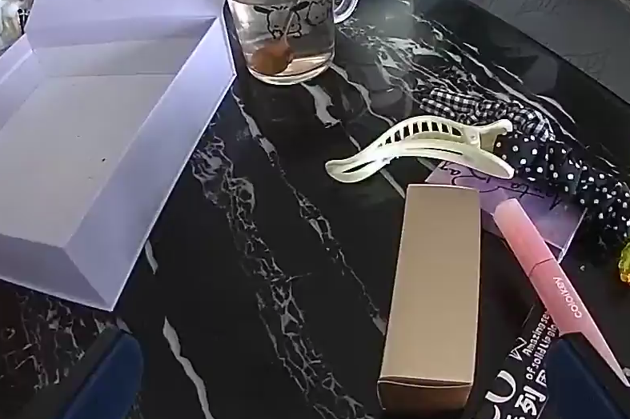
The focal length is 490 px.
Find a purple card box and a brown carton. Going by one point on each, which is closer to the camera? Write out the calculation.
Purple card box: at (556, 221), depth ≈ 25.0 cm
Brown carton: at (427, 365), depth ≈ 17.5 cm
Comparison: 17.5 < 25.0
Closer to the camera: brown carton
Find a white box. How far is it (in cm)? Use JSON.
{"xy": [45, 177], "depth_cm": 32.4}
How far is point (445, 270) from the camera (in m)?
0.20
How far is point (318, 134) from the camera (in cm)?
33.5
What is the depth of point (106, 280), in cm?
24.4
